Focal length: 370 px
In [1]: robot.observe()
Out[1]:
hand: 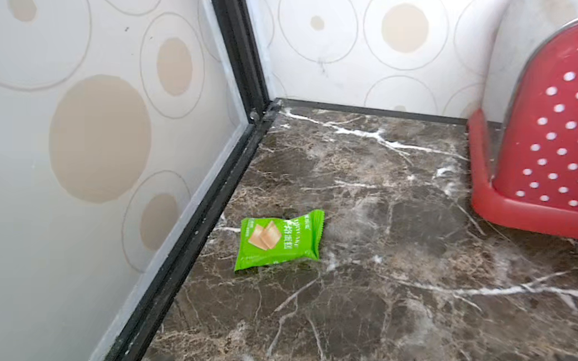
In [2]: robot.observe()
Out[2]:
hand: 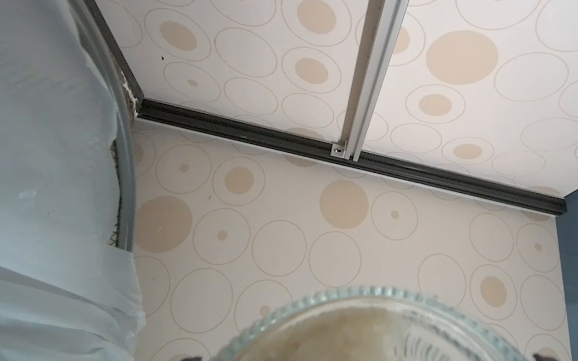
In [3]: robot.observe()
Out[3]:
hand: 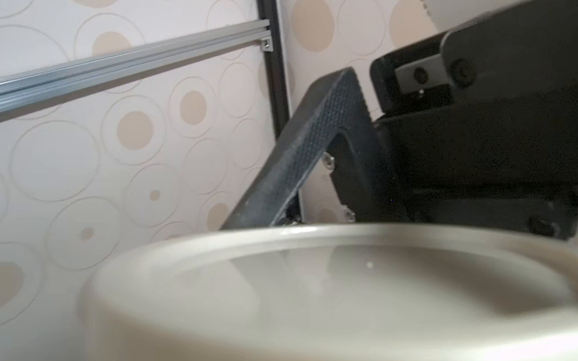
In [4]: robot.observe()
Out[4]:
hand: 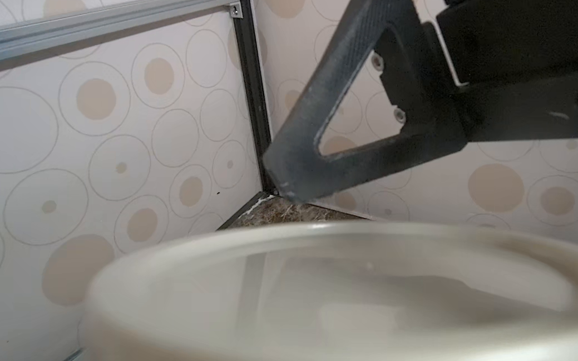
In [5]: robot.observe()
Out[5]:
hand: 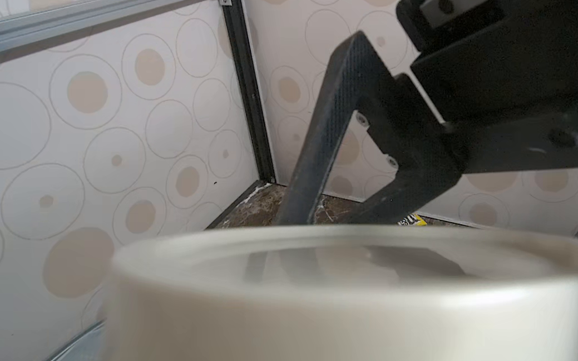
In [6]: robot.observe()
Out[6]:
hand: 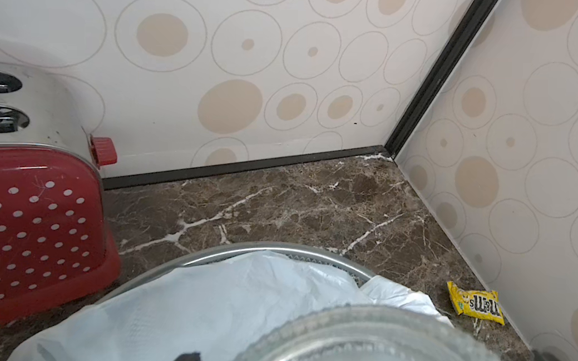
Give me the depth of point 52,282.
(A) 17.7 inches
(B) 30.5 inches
(A)
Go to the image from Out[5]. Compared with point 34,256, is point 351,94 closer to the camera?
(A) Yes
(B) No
(A)
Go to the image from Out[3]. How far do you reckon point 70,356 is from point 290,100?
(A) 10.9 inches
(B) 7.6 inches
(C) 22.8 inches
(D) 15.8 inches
(C)
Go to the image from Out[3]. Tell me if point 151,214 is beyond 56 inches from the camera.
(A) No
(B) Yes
(A)
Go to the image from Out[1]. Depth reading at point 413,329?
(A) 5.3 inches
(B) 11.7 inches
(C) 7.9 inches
(B)
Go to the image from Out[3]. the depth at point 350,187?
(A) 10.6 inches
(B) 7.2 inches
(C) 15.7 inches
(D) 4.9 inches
(D)
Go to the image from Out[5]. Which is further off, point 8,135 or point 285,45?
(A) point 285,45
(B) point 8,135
(A)
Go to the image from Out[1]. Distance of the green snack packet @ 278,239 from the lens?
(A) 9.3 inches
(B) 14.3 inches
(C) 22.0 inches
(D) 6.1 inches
(B)
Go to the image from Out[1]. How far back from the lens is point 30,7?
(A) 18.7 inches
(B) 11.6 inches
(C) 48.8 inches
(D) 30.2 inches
(B)
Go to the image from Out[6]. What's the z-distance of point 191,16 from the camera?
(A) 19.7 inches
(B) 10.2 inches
(A)
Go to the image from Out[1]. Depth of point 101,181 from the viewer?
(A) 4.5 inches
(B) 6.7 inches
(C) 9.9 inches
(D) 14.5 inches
(D)
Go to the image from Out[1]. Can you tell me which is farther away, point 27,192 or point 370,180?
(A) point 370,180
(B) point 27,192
(A)
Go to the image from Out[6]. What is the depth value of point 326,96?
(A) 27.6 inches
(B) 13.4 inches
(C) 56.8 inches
(A)
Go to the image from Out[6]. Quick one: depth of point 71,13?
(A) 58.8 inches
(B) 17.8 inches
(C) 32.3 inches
(B)
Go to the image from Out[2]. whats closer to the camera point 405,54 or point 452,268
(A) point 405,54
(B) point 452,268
(A)
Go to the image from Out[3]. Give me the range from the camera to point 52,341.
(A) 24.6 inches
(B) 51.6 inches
(A)
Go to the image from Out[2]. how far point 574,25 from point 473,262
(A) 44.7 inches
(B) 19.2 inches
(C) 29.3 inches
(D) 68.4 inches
(B)
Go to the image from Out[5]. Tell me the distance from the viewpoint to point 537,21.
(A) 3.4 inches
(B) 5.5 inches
(A)
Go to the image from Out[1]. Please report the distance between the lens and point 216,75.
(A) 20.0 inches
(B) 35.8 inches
(A)
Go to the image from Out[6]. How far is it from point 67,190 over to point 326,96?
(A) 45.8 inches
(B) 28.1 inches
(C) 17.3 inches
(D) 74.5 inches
(C)
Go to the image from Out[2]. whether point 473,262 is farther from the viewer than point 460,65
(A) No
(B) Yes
(B)
